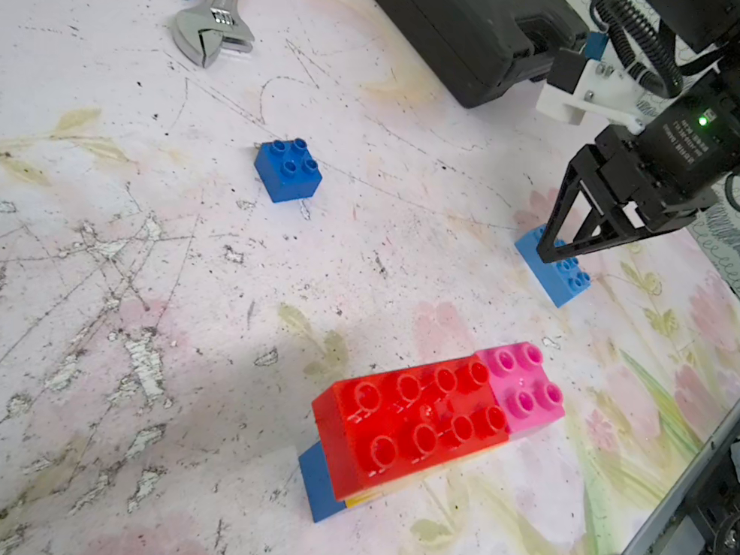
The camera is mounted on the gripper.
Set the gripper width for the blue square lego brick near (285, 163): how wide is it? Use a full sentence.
Width-wise, the blue square lego brick near (285, 163) comes in at 3.6 cm.
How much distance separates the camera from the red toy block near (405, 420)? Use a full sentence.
The red toy block near (405, 420) sits 16.5 cm from the camera.
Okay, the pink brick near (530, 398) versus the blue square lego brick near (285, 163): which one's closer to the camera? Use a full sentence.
Of the pink brick near (530, 398) and the blue square lego brick near (285, 163), the shallower in depth is the pink brick.
